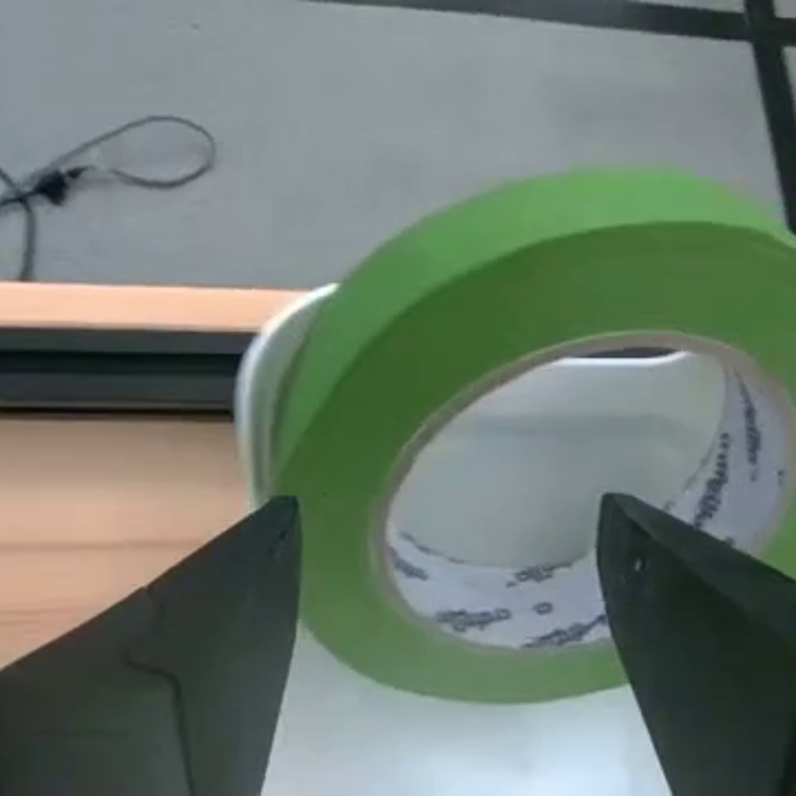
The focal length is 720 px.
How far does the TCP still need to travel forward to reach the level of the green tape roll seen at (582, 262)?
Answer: 0.3 in
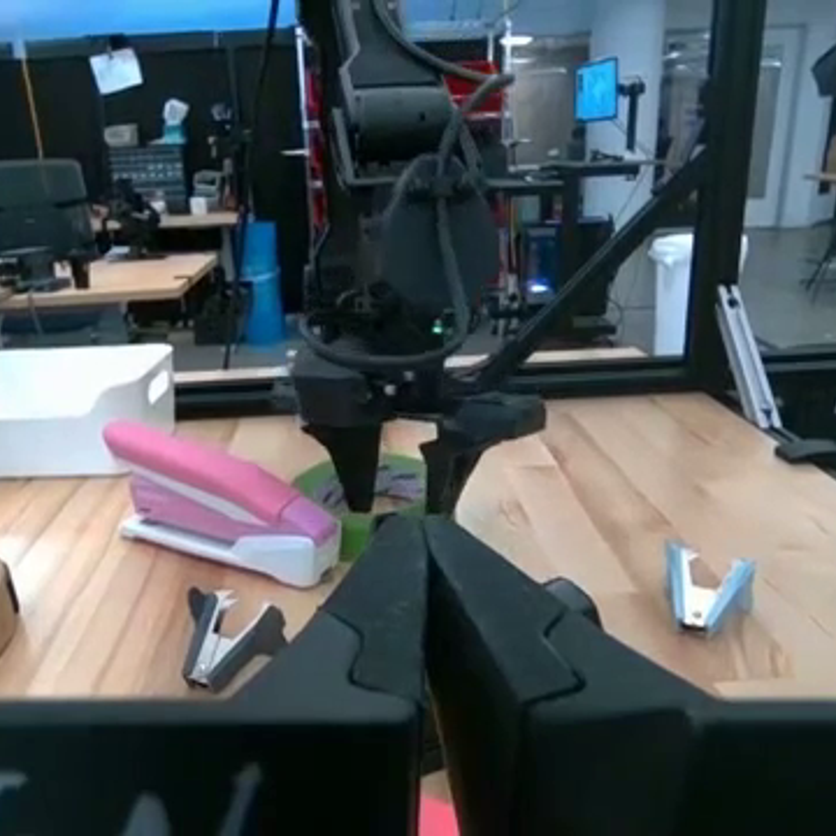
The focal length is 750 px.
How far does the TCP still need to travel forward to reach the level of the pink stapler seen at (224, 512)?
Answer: 13.0 in
